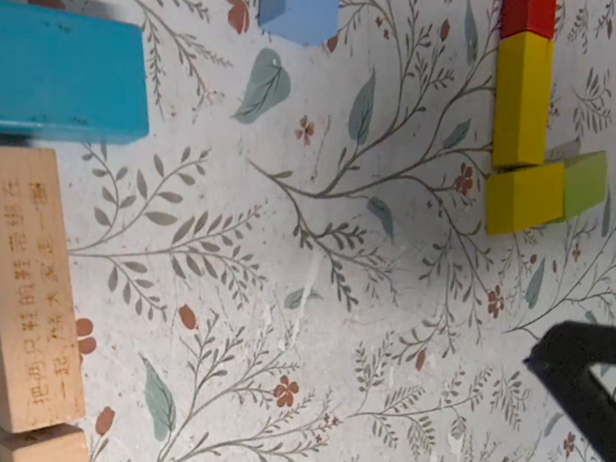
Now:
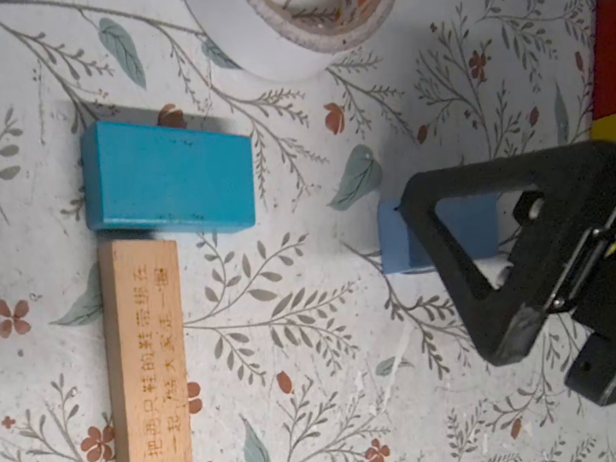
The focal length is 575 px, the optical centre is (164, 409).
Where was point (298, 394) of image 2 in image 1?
[203, 330]
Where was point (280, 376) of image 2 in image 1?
[183, 310]
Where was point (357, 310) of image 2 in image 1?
[265, 237]
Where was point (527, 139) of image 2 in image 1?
[437, 55]
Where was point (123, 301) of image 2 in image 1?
out of view
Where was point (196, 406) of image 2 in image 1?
[88, 346]
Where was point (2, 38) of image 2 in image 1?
out of view
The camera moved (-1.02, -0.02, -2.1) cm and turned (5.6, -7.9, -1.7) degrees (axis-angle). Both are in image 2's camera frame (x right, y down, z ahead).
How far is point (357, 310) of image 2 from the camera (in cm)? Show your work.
Match in image 1: (265, 237)
Lens distortion: small, but non-square pixels can throw off triangulation
Depth ≈ 24.8 cm
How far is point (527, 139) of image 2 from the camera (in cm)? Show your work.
Match in image 1: (437, 55)
Lens distortion: small, but non-square pixels can throw off triangulation
Depth ≈ 29.1 cm
